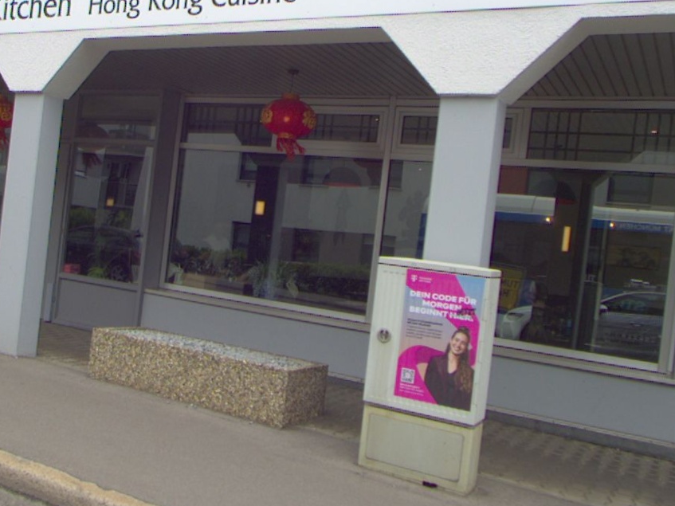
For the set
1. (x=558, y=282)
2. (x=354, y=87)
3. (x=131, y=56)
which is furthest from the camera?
(x=558, y=282)

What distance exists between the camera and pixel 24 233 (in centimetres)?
732

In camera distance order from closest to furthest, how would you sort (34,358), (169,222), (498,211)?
(498,211) < (34,358) < (169,222)

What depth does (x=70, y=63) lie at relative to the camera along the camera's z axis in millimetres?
7184

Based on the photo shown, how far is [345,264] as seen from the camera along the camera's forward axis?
48.3 feet

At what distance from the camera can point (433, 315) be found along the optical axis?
210 inches

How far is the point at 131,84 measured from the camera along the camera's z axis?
9.55m

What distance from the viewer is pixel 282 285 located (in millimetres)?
9389

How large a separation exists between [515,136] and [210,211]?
375 inches

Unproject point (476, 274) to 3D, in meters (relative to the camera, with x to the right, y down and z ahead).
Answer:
(0.86, 0.13, 5.24)

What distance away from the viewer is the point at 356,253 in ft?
49.7

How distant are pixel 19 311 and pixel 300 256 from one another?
20.8 feet

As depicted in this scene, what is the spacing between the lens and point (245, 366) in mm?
6246

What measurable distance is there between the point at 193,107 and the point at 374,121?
228 centimetres

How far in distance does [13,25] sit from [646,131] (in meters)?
6.66

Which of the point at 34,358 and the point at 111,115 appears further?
the point at 111,115

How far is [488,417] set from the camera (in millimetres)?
5430

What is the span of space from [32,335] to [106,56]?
2752mm

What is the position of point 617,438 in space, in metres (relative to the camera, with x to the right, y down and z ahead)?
(2.45, 1.59, 7.49)

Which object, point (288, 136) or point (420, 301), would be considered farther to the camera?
point (288, 136)

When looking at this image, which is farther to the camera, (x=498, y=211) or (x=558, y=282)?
(x=558, y=282)

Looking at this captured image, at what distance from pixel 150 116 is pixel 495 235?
22.6 feet

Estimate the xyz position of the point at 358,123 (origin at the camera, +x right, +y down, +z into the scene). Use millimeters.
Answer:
(230, -1595, 10145)
